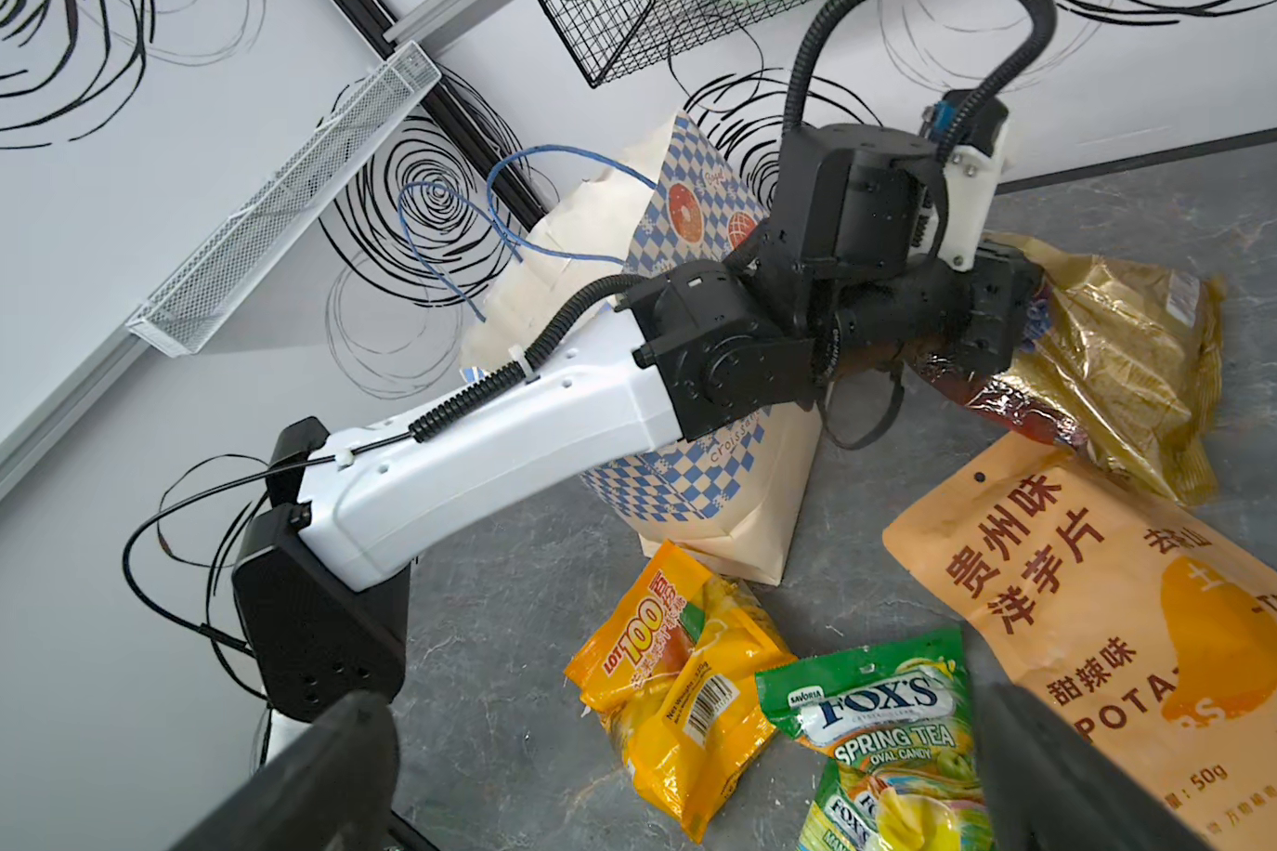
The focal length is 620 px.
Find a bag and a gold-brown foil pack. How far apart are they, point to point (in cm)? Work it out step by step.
Bag: at (710, 205), depth ≈ 50.6 cm
Gold-brown foil pack: at (1134, 360), depth ≈ 38.9 cm
Difference in the image plane ≈ 28.6 cm
Depth difference = 50.6 - 38.9 = 11.7 cm
Straight-line distance = √(difference in the image plane² + depth difference²) = √(28.6² + 11.7²) = 30.9 cm
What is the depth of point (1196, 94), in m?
0.56
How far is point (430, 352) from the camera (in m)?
0.91
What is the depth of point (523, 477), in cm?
29.9
